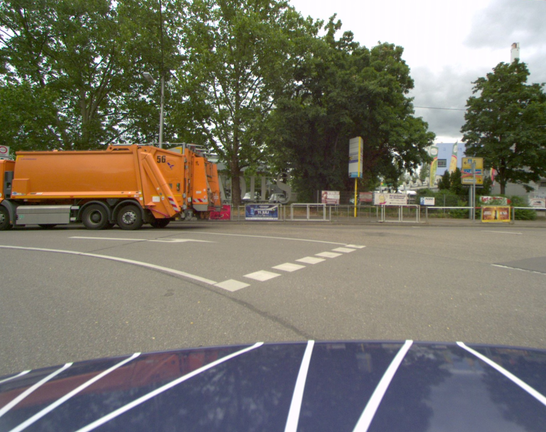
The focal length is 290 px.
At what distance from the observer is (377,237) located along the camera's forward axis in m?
10.6

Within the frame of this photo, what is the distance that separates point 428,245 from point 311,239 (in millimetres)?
3815

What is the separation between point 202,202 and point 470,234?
11198 millimetres

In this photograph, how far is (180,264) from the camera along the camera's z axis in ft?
22.7

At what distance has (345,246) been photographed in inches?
346

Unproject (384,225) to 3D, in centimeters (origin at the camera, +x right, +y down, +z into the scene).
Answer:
(597, 52, 1470)

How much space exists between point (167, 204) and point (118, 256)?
13.9 feet

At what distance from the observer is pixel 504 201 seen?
1789 centimetres

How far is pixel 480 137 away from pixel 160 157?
23970 mm

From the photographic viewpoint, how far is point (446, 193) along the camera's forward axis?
18829mm

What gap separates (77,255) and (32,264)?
88 cm

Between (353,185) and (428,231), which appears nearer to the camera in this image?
(428,231)

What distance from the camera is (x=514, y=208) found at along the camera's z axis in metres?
17.5

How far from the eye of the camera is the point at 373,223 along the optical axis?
15357mm

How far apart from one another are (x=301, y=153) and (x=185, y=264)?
15713 mm

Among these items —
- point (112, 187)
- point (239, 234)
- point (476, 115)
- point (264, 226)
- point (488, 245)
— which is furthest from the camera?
point (476, 115)

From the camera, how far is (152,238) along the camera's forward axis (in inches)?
420

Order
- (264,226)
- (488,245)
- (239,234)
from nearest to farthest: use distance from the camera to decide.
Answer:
1. (488,245)
2. (239,234)
3. (264,226)

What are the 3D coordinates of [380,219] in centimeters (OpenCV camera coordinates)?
(598, 22, 1526)

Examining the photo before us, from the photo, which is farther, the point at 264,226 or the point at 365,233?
the point at 264,226

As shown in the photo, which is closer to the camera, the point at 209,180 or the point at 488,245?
the point at 488,245

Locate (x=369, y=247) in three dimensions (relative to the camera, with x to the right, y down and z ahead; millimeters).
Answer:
(2952, 936, 8480)

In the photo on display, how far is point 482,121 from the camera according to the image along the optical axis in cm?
1789
